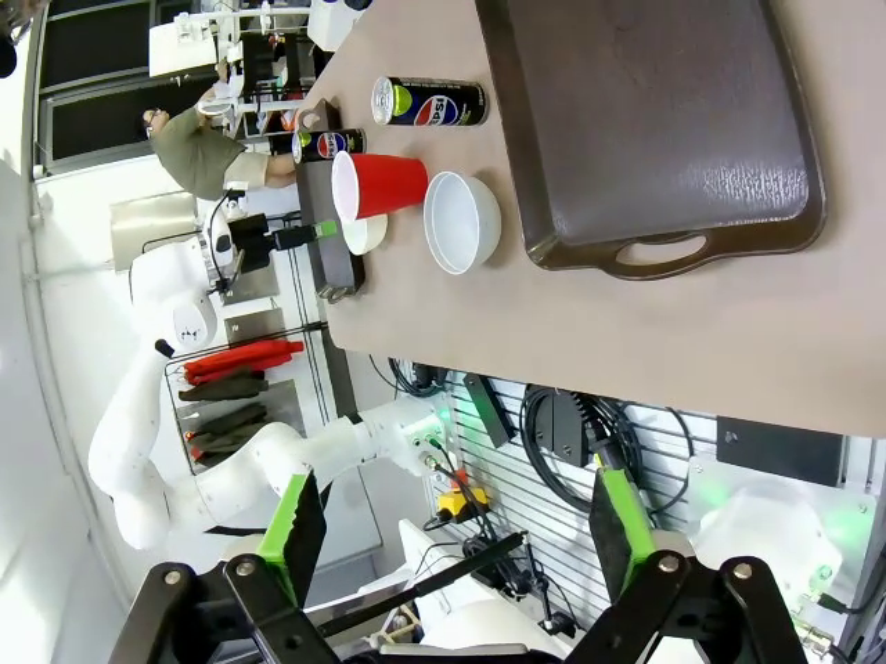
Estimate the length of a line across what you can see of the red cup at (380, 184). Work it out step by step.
Actual size: about 7.8 cm
Endpoints: (377, 154), (383, 214)
Size in the image = sqrt((383 - 377)^2 + (214 - 154)^2) = 60 px
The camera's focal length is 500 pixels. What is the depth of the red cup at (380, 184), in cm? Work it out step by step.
Distance from the camera = focal length * actual size / size in the image = 500 * 7.8 / 60 = 65.0 cm
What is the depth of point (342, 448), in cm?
101.1
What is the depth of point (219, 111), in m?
2.465
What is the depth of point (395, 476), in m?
3.853
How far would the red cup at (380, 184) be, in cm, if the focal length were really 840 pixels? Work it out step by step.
Distance from the camera = focal length * actual size / size in the image = 840 * 7.8 / 60 = 109.2 cm
